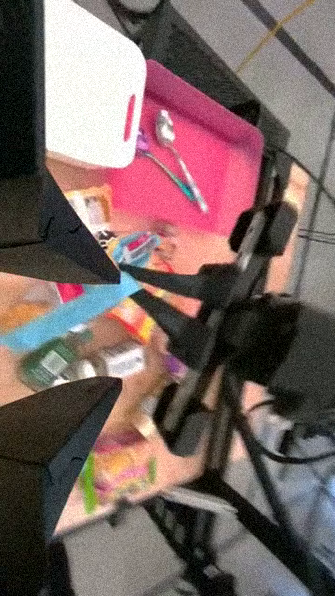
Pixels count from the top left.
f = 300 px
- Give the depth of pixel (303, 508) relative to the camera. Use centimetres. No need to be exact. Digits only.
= 310
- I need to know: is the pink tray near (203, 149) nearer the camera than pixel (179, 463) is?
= yes
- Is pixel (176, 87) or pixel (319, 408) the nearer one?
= pixel (319, 408)
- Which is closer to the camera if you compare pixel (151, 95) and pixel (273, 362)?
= pixel (273, 362)
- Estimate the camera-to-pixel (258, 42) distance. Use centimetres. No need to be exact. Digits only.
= 165
